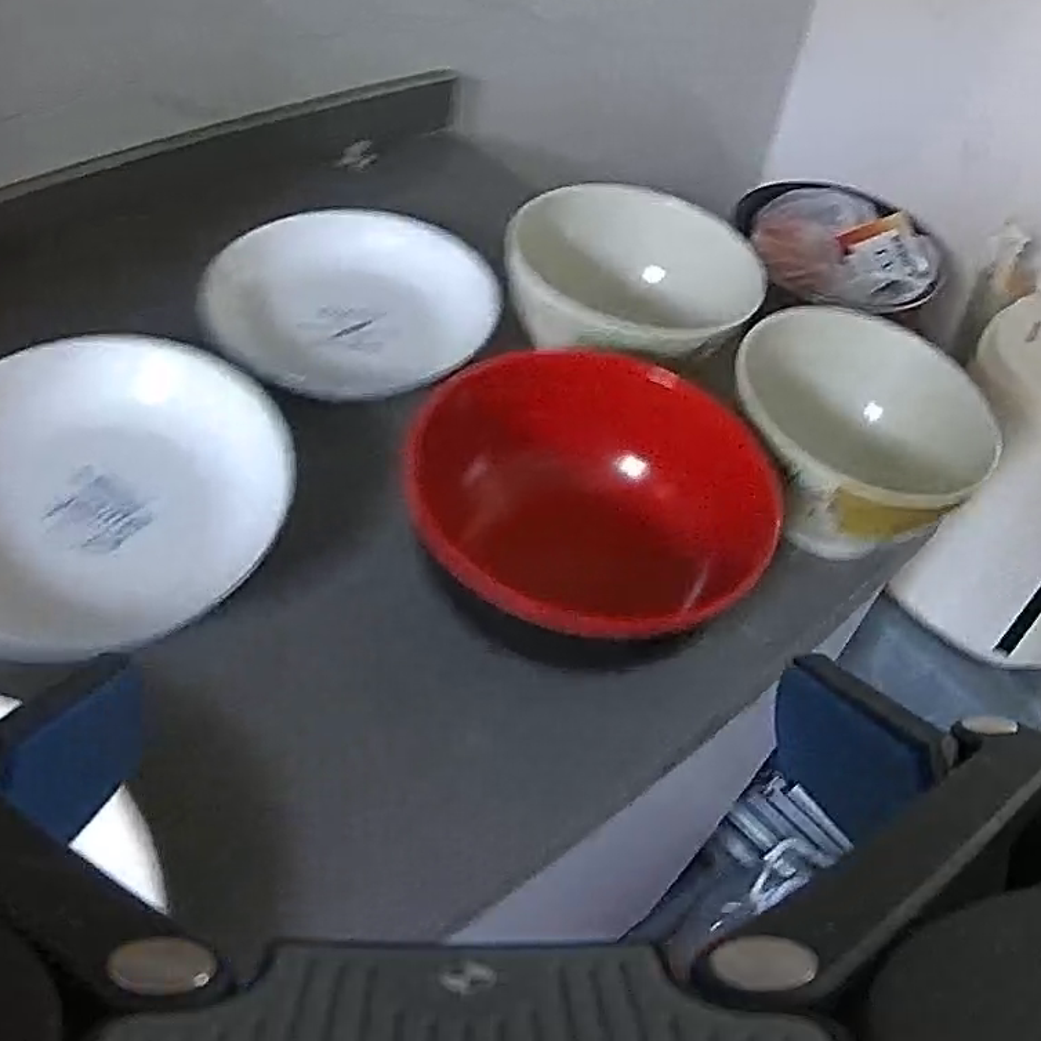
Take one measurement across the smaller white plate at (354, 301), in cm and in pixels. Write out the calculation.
Real span ~ 18.6 cm
Opposite edges: (196, 306), (501, 306)
Span in the image = 501 - 196 = 305 px
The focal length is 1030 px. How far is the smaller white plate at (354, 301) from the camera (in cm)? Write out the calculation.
Distance from the camera = focal length * real span / span in the image = 1030 * 18.6 / 305 = 62.8 cm
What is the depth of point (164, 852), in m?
0.388
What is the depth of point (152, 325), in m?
0.634
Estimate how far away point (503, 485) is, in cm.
50.9
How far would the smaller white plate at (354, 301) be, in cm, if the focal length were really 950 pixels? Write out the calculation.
Distance from the camera = focal length * real span / span in the image = 950 * 18.6 / 305 = 57.9 cm
